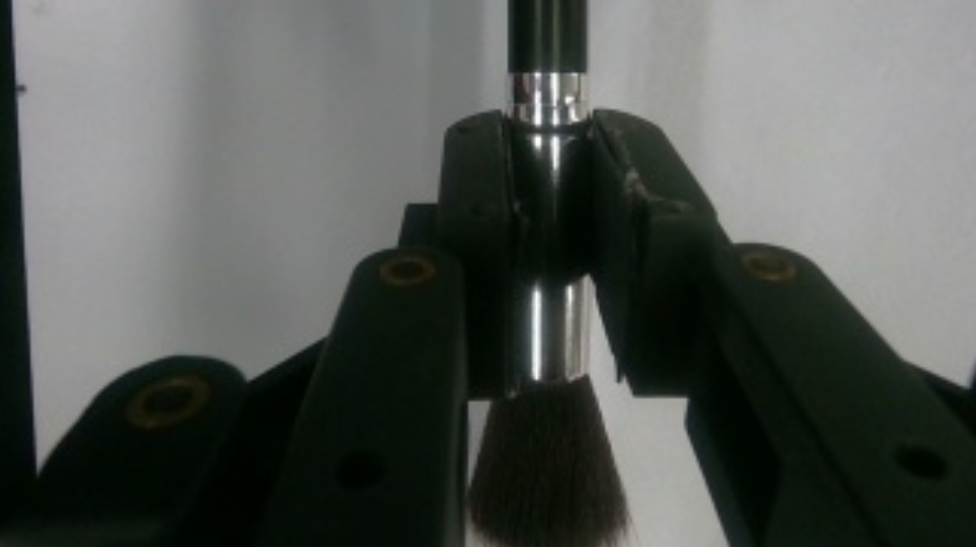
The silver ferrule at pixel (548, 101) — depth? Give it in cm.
8.6 centimetres.
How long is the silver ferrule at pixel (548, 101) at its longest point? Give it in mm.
10 millimetres.
